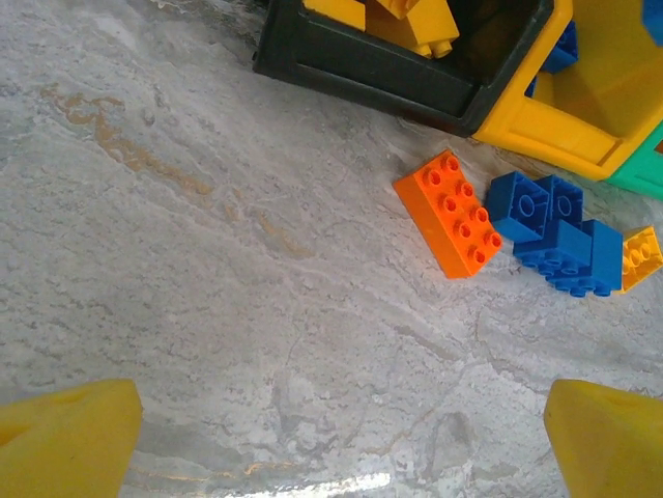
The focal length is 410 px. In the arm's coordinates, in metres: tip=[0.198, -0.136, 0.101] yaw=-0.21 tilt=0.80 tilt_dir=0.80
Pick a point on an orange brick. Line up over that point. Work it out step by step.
Orange brick: pixel (438, 197)
Where the gripper would land: (239, 370)
Error right in the image: about 0.094 m
Error up in the image: about 0.085 m
Image right, in the arm's axes = (cos(yaw), sin(yaw)) = (cos(-0.21), sin(-0.21)) = (0.978, -0.208)
Image up, in the arm's axes = (-sin(yaw), cos(yaw)) = (0.208, 0.978)
Move = error right * image right + error up * image up = 0.094 * (0.978, -0.208) + 0.085 * (0.208, 0.978) = (0.110, 0.064) m
New position = tip + move = (0.198, -0.136) + (0.110, 0.064) = (0.308, -0.072) m
Length of the move = sqrt(0.110^2 + 0.064^2) = 0.127 m
Lined up before moving (within 0.02 m)? 0.127 >= 0.02, so no
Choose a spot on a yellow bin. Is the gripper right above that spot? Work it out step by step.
Yellow bin: pixel (597, 109)
Where the gripper would land: (239, 370)
Error right in the image: about 0.223 m
Error up in the image: about 0.162 m
Image right, in the arm's axes = (cos(yaw), sin(yaw)) = (cos(-0.21), sin(-0.21)) = (0.978, -0.208)
Image up, in the arm's axes = (-sin(yaw), cos(yaw)) = (0.208, 0.978)
Move = error right * image right + error up * image up = 0.223 * (0.978, -0.208) + 0.162 * (0.208, 0.978) = (0.252, 0.112) m
New position = tip + move = (0.198, -0.136) + (0.252, 0.112) = (0.450, -0.024) m
Length of the move = sqrt(0.252^2 + 0.112^2) = 0.276 m
Lined up (within 0.02 m)? 0.276 >= 0.02, so no
